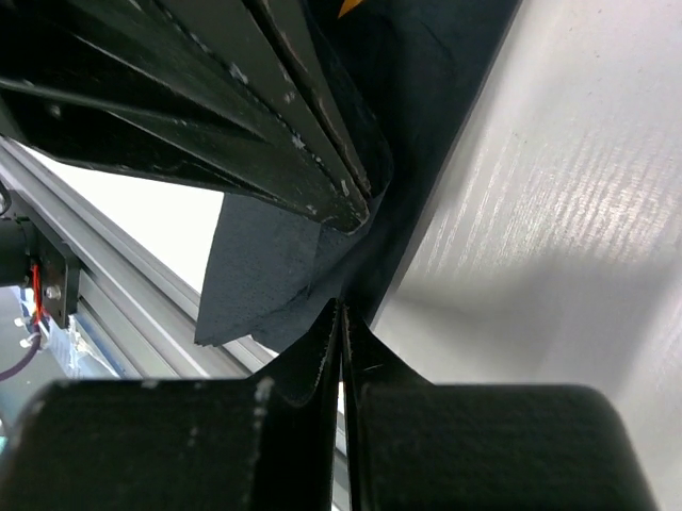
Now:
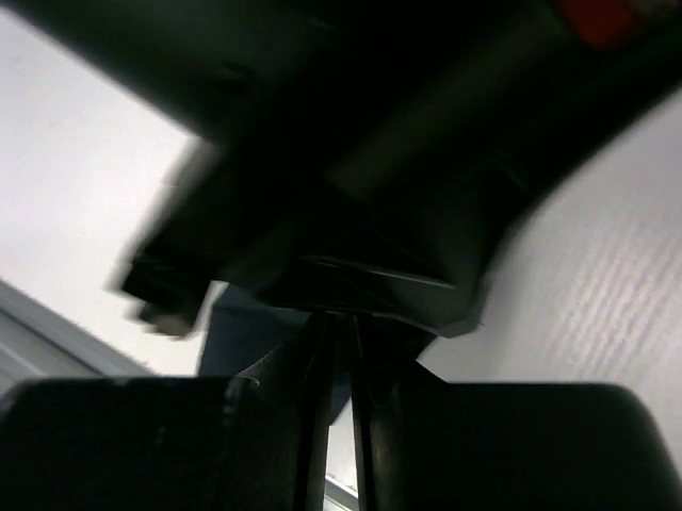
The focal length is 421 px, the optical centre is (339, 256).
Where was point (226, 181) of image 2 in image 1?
moved
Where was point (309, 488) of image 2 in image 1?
on the gripper
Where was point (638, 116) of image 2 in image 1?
moved
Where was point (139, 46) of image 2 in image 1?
moved
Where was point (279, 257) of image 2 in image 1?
moved
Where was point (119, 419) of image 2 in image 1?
on the gripper
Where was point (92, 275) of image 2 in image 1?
[181, 221]
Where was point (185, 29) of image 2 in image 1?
out of view
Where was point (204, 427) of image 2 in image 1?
on the gripper
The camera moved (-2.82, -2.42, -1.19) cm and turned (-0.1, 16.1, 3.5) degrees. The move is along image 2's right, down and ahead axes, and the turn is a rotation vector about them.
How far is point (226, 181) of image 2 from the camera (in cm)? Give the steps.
Match in image 1: it moved, so can't triangulate
Estimated depth ≈ 6.0 cm
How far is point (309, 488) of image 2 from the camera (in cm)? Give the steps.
Match in image 1: it moves with the camera, so can't triangulate
Estimated depth ≈ 7.7 cm
